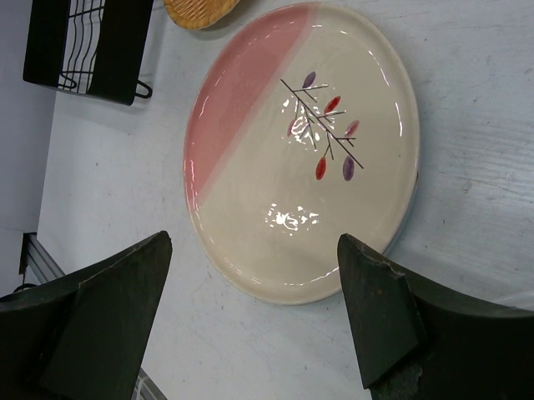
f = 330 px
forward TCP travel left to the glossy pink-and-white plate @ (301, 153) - 3.5 in.
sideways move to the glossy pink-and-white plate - Right by 1.2 in.
